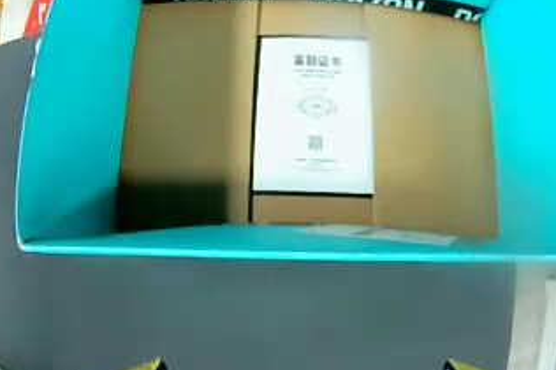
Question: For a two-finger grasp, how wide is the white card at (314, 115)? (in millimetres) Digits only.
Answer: 111

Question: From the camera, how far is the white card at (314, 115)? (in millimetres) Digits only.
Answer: 347

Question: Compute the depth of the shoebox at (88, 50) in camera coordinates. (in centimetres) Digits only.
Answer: 25.0

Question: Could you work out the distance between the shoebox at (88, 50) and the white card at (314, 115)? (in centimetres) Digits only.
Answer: 22.2

